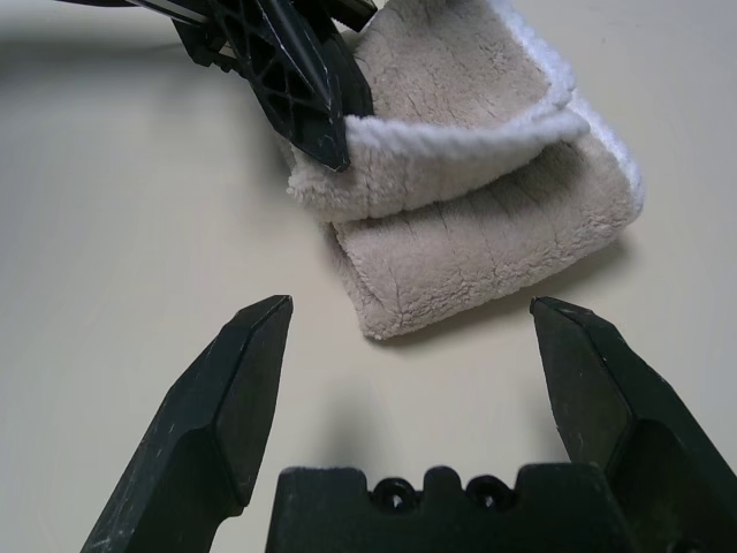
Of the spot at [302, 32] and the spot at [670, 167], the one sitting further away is the spot at [670, 167].
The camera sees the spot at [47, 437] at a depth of 15.9 centimetres.
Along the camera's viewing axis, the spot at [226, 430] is 7.9 centimetres out.
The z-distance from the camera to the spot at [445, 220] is 18.4 centimetres.
